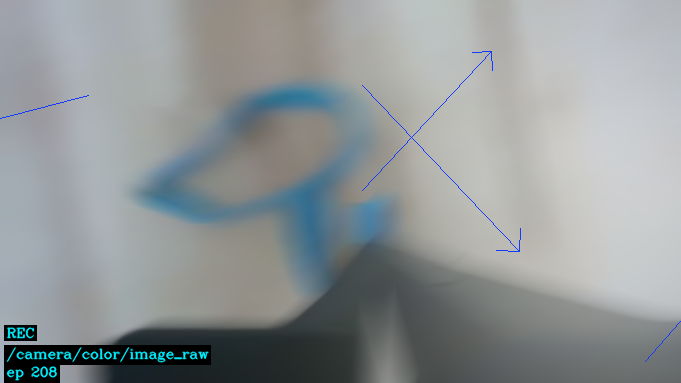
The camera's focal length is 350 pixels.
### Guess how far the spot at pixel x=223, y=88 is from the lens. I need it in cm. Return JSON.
{"answer_cm": 11.8}

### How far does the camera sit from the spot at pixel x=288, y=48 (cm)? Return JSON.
{"answer_cm": 11.3}

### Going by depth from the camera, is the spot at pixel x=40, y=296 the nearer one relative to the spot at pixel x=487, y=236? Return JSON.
{"answer": false}

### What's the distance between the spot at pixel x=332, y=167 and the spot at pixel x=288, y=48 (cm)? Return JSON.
{"answer_cm": 4.2}

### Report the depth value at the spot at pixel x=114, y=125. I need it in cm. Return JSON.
{"answer_cm": 12.5}

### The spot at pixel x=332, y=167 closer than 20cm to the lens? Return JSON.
{"answer": true}

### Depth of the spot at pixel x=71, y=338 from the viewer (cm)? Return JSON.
{"answer_cm": 13.7}

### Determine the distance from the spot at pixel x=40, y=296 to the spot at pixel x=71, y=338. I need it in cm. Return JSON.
{"answer_cm": 2.1}

